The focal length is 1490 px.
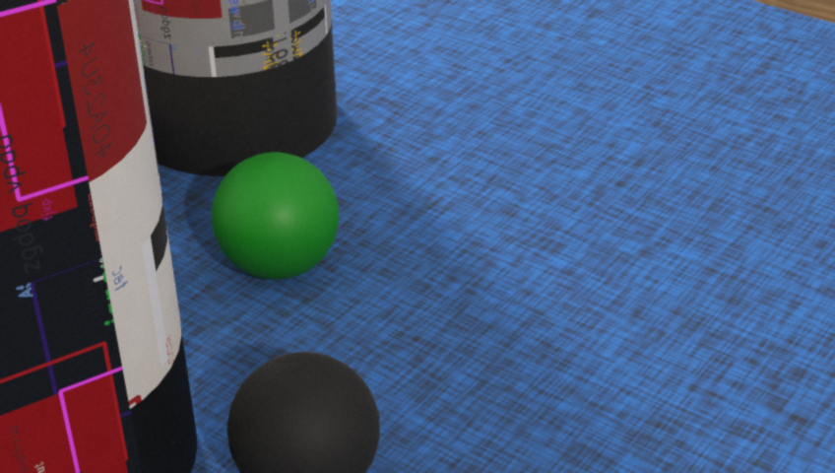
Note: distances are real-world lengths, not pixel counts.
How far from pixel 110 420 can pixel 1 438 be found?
1.9 cm

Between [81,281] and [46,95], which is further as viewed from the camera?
[81,281]

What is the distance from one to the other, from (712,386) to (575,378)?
0.039 meters

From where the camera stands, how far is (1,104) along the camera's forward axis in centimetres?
21.7

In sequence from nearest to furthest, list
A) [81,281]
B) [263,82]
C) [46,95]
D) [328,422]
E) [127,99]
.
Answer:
[46,95], [81,281], [127,99], [328,422], [263,82]

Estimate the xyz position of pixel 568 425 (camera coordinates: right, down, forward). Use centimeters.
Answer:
(4.2, 5.3, 41.6)

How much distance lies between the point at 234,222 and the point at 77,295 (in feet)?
0.686

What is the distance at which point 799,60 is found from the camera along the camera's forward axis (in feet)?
1.899

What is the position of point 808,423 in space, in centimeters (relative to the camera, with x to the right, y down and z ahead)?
(10.9, 5.2, 41.5)

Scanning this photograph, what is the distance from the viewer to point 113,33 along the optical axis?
320 millimetres

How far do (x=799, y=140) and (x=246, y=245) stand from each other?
8.22 inches

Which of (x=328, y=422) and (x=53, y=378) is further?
(x=328, y=422)

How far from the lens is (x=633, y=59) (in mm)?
582

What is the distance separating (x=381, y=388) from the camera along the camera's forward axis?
430mm

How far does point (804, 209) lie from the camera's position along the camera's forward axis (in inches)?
19.60

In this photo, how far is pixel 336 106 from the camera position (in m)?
0.548

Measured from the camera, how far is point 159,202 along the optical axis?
360mm
